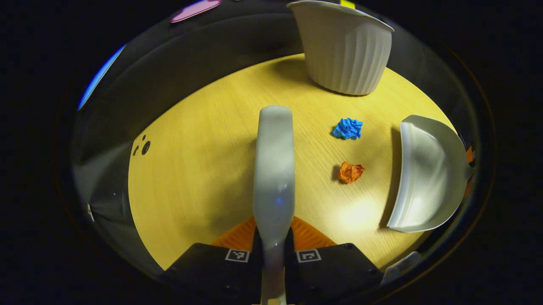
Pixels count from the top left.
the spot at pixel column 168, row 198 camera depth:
17.9 cm
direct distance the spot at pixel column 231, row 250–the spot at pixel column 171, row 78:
39.5 cm
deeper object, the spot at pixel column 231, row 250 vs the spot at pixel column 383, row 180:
the spot at pixel column 383, row 180
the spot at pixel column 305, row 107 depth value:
20.6 cm
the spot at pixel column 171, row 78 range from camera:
21.3 cm
